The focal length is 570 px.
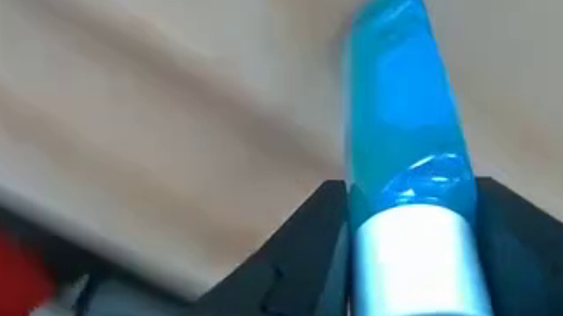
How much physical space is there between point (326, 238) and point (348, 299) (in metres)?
0.01

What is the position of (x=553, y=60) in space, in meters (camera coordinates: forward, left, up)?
(0.155, -0.080, 0.028)

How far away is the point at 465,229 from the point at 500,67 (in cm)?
9.2

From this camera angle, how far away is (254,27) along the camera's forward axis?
164 millimetres

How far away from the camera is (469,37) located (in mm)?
155

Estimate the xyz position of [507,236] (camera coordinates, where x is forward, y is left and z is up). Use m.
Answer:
(0.078, -0.032, -0.011)

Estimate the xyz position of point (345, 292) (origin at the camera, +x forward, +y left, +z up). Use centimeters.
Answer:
(8.4, -1.0, -1.9)

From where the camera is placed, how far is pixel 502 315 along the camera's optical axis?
8.0 centimetres

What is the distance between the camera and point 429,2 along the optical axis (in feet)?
0.49

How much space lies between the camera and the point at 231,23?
16.4 centimetres

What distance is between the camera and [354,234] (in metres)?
0.09

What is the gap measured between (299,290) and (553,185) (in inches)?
5.81

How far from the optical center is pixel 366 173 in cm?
9.4

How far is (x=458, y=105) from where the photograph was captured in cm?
17.0

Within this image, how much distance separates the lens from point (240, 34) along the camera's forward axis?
0.545 ft
